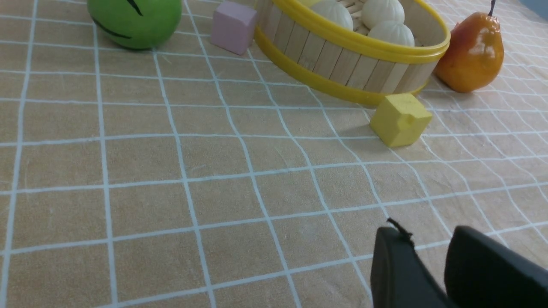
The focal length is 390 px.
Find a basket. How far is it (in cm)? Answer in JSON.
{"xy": [360, 69], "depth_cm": 36.4}
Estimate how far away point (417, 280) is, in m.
0.088
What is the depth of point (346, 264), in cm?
25.0
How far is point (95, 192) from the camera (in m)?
0.232
